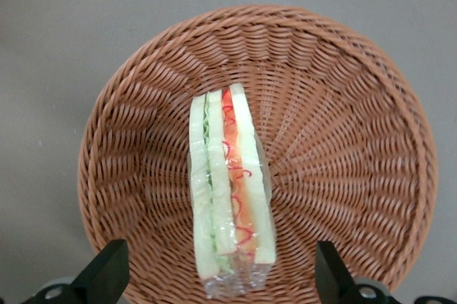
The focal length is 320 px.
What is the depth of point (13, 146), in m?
0.304
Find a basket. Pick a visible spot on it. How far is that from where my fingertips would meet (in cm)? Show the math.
Where the fingertips would meet: at (224, 246), depth ≈ 16.3 cm
Basket: at (344, 132), depth ≈ 29.5 cm
Forward = object depth − fingertip depth = 29.5 − 16.3 = 13.2 cm
Right of the fingertips ≈ 10.2 cm
Down from the fingertips ≈ -6.3 cm
Distance = √(forward² + right² + down²) = √(13.2² + 10.2² + (-6.3)²) = 17.8 cm
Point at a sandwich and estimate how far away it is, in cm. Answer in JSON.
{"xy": [229, 188], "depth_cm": 21.2}
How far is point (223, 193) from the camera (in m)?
0.211
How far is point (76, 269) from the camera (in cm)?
32.5
